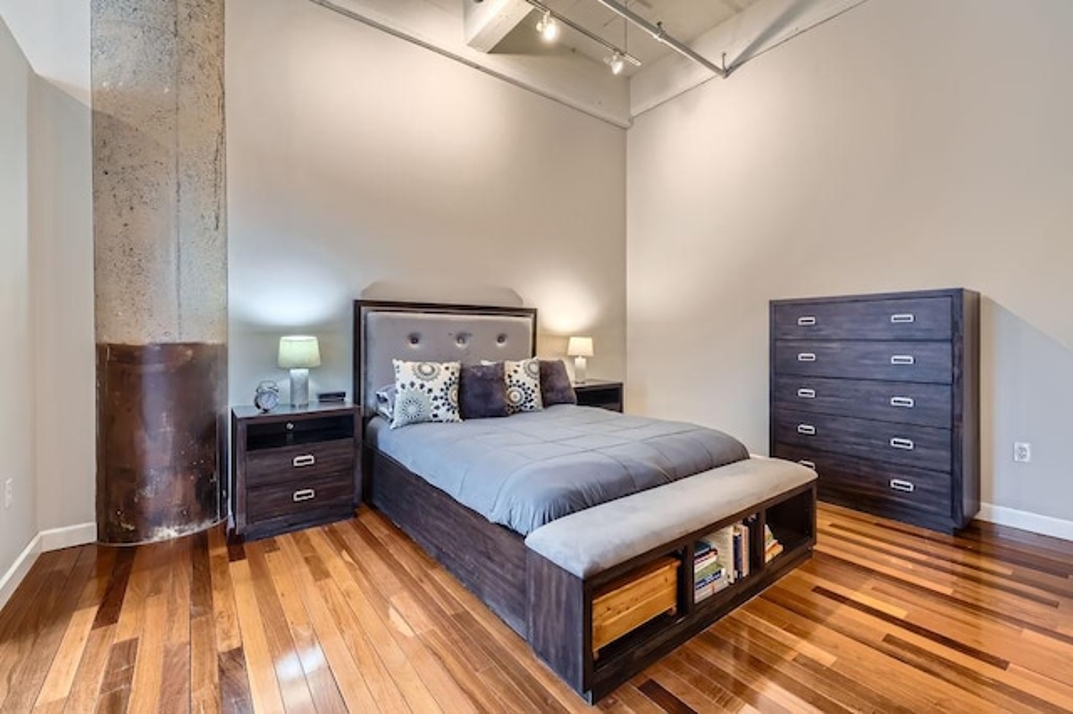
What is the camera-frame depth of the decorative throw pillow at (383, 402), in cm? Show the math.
Edge pixels: (387, 384), (387, 421)
Physical size across the view ≈ 24.3 cm
Apparent size = 421 − 384 = 37 px
Focal length ≈ 480 px
Distance = focal length × physical size ÷ apparent size = 480 × 24.3 ÷ 37 = 315.2 cm
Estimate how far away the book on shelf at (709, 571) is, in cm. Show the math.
Edge pixels: (693, 574), (724, 570)
Physical size across the view ≈ 12.3 cm
Apparent size = √((724 − 693)² + (574 − 570)²) = 31 px
Distance = focal length × physical size ÷ apparent size = 480 × 12.3 ÷ 31 = 190.5 cm
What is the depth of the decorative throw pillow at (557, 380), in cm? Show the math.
Edge pixels: (557, 359), (557, 405)
Physical size across the view ≈ 35.5 cm
Apparent size = 405 − 359 = 46 px
Distance = focal length × physical size ÷ apparent size = 480 × 35.5 ÷ 46 = 370.4 cm
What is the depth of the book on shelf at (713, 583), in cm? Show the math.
Edge pixels: (693, 594), (727, 577)
Physical size across the view ≈ 14.7 cm
Apparent size = √((727 − 693)² + (594 − 577)²) = 38 px
Distance = focal length × physical size ÷ apparent size = 480 × 14.7 ÷ 38 = 185.7 cm
